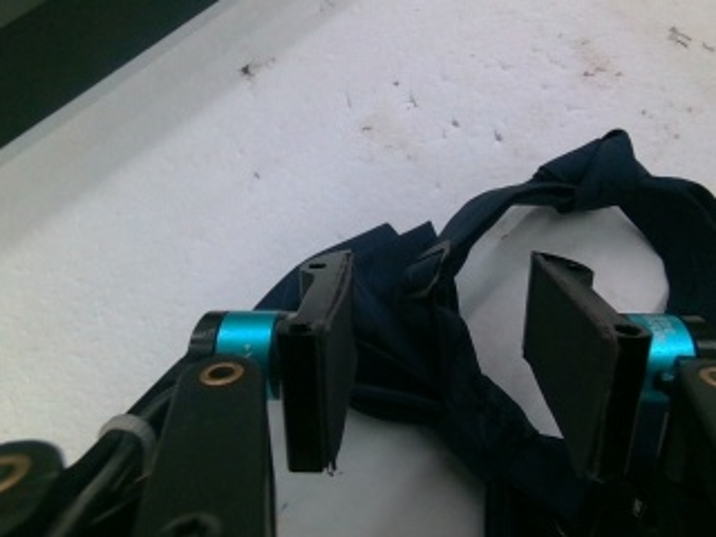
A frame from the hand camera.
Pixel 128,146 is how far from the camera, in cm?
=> Around 16.4 cm.
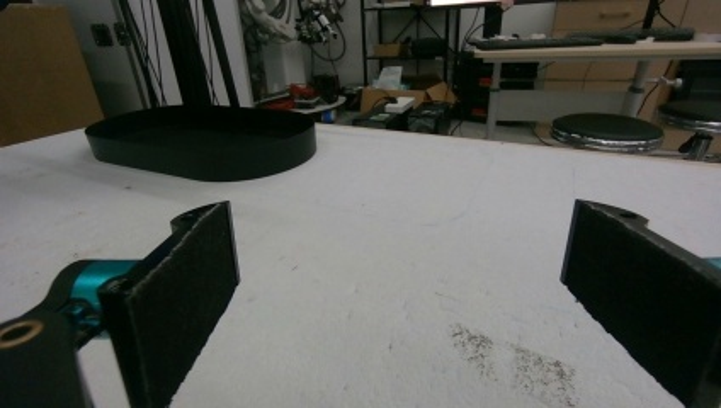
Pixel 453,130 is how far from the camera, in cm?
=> Around 249.1 cm.
